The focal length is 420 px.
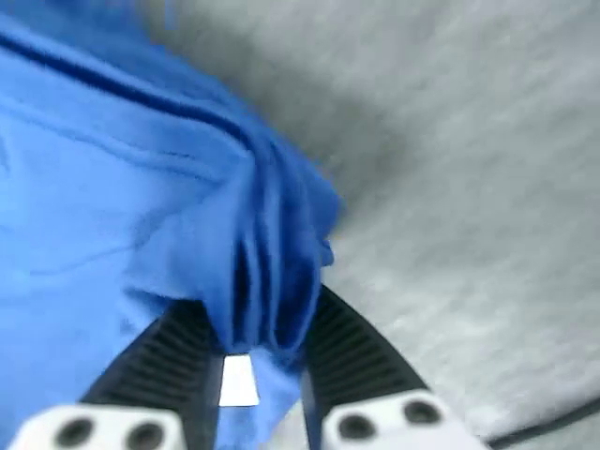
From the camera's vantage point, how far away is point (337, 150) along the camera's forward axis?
0.12 metres

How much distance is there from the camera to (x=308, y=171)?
11.5cm

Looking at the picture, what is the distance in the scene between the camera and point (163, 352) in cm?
9.5

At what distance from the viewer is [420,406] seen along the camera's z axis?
0.08 m

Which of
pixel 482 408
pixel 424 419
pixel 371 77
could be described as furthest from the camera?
pixel 482 408

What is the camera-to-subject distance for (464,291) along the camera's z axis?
127 millimetres

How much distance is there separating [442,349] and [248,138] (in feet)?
0.30

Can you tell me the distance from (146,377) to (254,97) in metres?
0.07

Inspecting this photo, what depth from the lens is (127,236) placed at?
0.13 m

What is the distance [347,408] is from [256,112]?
7.5cm

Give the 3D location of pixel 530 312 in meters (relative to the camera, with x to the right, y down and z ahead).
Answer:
(0.071, 0.028, 0.129)

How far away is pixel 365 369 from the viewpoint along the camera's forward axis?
0.09 m

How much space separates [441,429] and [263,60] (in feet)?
0.30

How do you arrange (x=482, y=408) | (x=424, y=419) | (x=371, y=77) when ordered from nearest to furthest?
(x=424, y=419) < (x=371, y=77) < (x=482, y=408)

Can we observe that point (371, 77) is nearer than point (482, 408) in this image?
Yes

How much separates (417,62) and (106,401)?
0.10 metres

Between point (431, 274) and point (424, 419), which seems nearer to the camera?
point (424, 419)

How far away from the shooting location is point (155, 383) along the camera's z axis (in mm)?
87

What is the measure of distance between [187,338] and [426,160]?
0.07 m

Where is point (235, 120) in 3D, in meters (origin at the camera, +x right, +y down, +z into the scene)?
(-0.015, -0.026, 0.110)

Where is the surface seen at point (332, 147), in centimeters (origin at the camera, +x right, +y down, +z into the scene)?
(1.0, -2.0, 11.6)

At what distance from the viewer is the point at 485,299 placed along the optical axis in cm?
12.8
